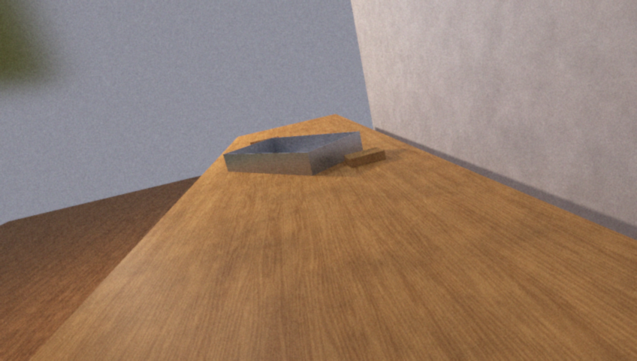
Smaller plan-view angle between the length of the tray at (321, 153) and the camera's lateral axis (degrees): 45
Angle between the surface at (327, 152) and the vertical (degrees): 0
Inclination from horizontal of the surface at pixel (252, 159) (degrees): 90
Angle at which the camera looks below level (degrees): 15
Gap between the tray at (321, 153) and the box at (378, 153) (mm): 19
